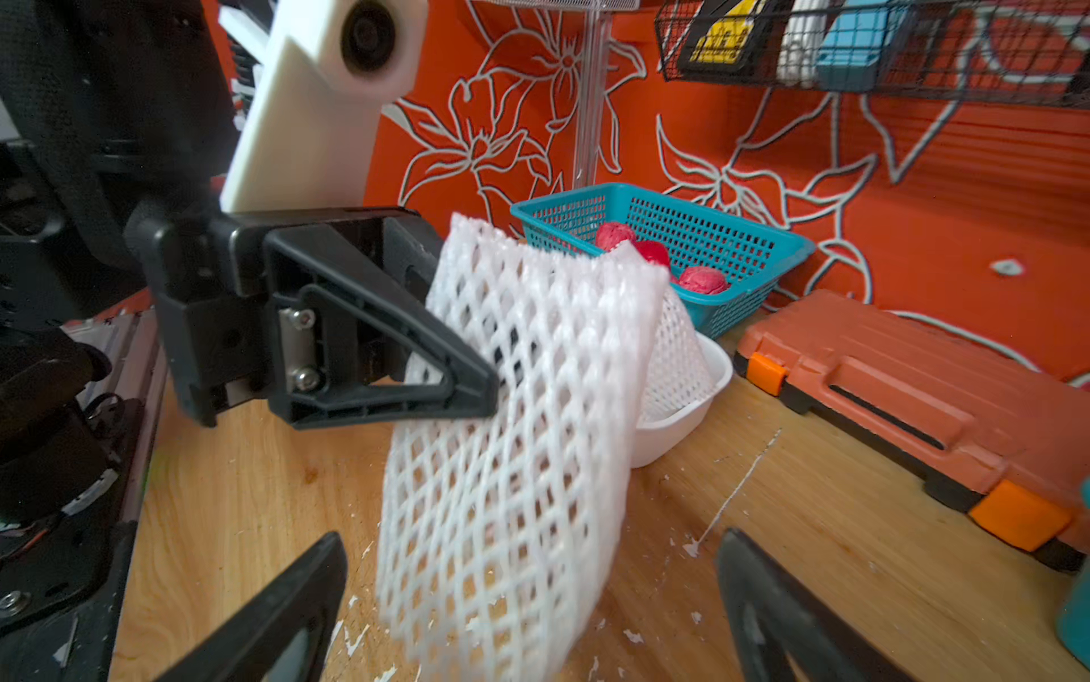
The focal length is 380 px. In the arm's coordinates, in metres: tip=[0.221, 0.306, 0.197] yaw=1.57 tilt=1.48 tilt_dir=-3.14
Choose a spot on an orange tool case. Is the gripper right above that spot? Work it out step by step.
Orange tool case: pixel (982, 424)
Spot straight below the gripper: below the image
Error right in the image: about 0.369 m
Error up in the image: about 0.178 m
Image right, in the arm's axes = (cos(yaw), sin(yaw)) = (cos(1.57), sin(1.57)) = (0.001, 1.000)
Image up, in the arm's axes = (-sin(yaw), cos(yaw)) = (-1.000, 0.001)
Move = error right * image right + error up * image up = 0.369 * (0.001, 1.000) + 0.178 * (-1.000, 0.001) = (-0.178, 0.369) m
Goal = tip + move = (0.221, 0.306) + (-0.178, 0.369) = (0.043, 0.675) m
Length of the move = sqrt((-0.178)^2 + 0.369^2) = 0.410 m
Lined up (within 0.02 m)? 0.410 >= 0.02, so no
